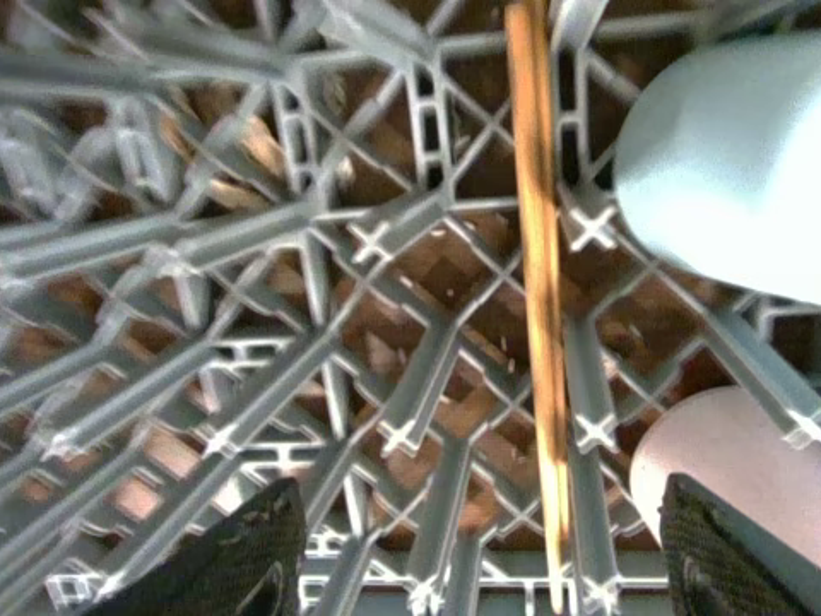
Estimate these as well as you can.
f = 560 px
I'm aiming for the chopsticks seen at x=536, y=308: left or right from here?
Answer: right
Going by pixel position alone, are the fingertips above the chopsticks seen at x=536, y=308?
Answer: no
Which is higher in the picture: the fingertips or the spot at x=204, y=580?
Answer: the fingertips
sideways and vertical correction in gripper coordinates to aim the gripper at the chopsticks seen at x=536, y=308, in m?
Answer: right: 0.019; down: 0.020
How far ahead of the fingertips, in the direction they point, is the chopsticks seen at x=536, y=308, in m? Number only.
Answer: 0.118
